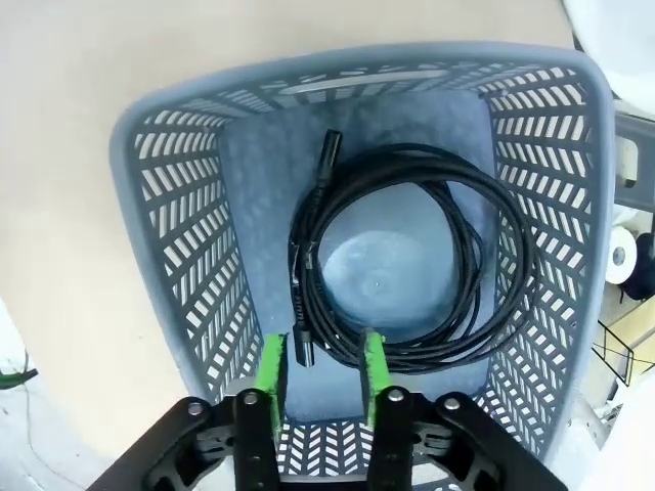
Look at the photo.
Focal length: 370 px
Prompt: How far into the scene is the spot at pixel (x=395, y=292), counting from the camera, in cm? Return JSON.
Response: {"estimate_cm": 29.3}

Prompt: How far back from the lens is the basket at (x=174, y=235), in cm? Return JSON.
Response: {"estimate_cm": 17.3}

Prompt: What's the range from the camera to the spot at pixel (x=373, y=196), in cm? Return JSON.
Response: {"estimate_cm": 26.5}

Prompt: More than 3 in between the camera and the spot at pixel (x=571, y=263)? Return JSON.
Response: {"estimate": true}

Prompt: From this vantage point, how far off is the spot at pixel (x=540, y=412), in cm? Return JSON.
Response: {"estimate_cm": 22.7}

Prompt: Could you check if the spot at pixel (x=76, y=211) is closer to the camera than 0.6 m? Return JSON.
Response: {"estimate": true}

